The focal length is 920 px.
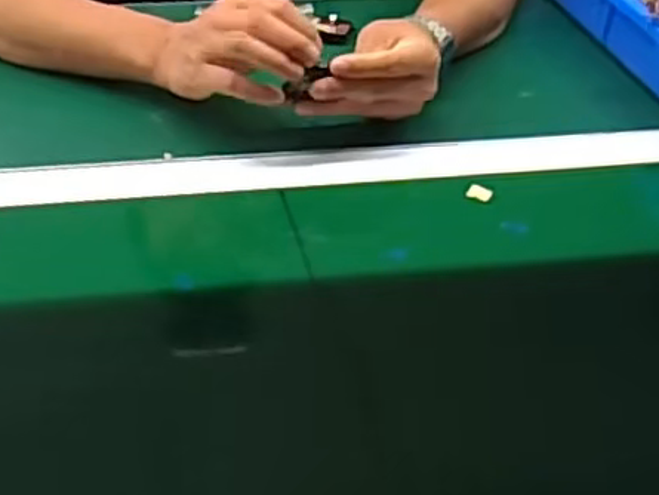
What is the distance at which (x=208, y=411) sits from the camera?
3.779 ft

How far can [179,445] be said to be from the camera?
1146 mm

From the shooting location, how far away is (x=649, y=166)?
75.8 centimetres

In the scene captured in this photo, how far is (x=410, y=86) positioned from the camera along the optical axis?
27.18 inches

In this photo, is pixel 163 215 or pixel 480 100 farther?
pixel 480 100

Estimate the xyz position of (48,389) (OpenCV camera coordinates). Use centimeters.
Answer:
(-34.0, 16.9, 107.8)

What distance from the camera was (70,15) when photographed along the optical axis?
2.357 ft

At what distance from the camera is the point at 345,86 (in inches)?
26.10

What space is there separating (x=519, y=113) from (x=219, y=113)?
24.8cm

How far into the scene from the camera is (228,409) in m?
1.17

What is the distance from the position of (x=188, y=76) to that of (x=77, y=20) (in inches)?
5.05

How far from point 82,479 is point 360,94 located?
65.4 cm

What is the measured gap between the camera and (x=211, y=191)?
66.7 cm

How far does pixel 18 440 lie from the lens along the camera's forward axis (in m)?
1.06

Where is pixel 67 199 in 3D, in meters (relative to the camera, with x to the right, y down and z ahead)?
(-0.194, -0.035, 0.654)

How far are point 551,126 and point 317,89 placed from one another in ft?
0.71

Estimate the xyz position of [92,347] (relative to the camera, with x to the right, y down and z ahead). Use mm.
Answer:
(-291, 121, 1097)

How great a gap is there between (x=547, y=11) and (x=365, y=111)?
323mm

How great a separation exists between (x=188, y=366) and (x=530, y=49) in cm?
55.8
